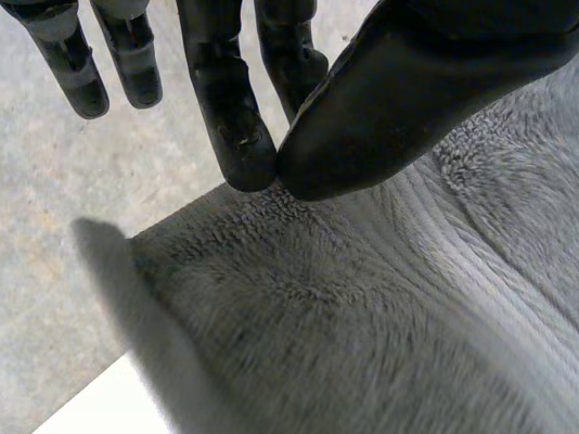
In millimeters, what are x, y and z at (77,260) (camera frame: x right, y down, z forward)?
(-263, 55, 513)

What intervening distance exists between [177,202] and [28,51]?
0.821 feet

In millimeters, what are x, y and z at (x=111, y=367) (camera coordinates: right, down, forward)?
(-225, 190, 522)

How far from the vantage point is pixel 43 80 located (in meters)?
0.50

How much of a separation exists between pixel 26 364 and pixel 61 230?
163 mm

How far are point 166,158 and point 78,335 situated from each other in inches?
9.90

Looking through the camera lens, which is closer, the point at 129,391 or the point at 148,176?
the point at 129,391

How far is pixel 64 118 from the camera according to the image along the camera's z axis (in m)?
0.51

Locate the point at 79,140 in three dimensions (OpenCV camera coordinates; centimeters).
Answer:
(-26.0, -9.5, 51.5)

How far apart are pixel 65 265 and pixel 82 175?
4.45 inches

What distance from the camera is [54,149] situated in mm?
502

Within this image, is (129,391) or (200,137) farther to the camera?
(200,137)

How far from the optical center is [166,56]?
1.863 feet

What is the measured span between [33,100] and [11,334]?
27.8 centimetres

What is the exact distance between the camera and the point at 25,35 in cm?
48.7

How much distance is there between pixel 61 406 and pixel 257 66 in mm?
527

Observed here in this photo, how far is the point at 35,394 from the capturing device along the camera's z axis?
0.49 m

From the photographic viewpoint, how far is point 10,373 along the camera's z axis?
18.73 inches

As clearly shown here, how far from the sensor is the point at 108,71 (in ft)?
1.74

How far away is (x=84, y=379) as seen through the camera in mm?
513
